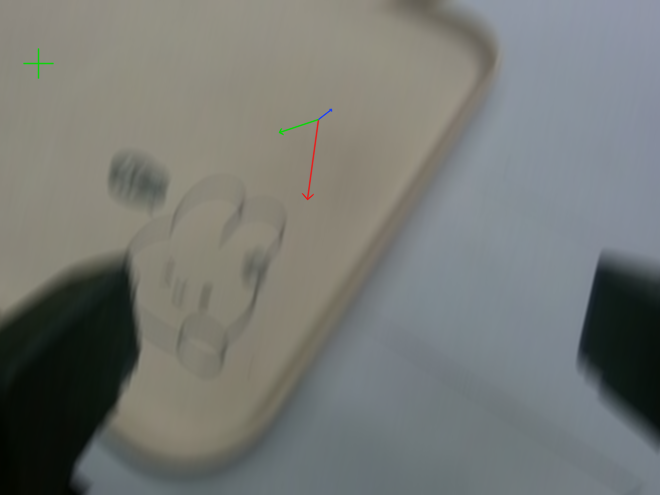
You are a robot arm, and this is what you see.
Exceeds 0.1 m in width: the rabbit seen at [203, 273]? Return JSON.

{"result": false}

